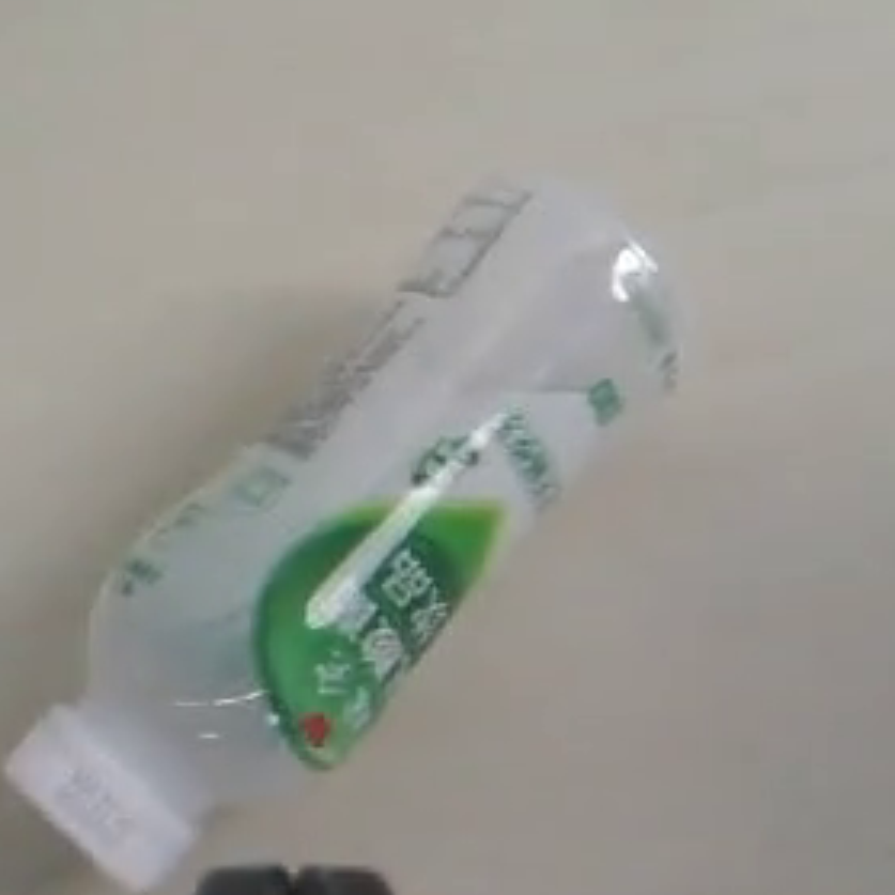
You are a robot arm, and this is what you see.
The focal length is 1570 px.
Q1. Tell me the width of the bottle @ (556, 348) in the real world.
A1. I'd say 5.5 cm.

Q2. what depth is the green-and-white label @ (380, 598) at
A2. Approximately 31.8 cm.

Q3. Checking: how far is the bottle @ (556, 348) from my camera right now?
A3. About 33.0 cm from the camera.

